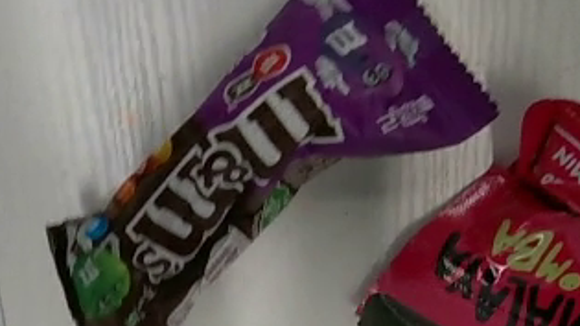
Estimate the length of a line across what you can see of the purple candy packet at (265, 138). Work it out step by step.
True size ≈ 12.1 cm
Edges: (63, 286), (430, 18)
Apparent size = √((430 − 63)² + (286 − 18)²) = 454 px
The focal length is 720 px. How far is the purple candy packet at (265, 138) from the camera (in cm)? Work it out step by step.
Distance from the camera = focal length × true size ÷ apparent size = 720 × 12.1 ÷ 454 = 19.2 cm
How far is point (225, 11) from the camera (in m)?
0.205
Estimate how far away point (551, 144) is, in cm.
17.8
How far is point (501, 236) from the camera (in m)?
0.198
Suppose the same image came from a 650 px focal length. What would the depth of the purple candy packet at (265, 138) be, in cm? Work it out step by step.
Distance from the camera = focal length × true size ÷ apparent size = 650 × 12.1 ÷ 454 = 17.3 cm
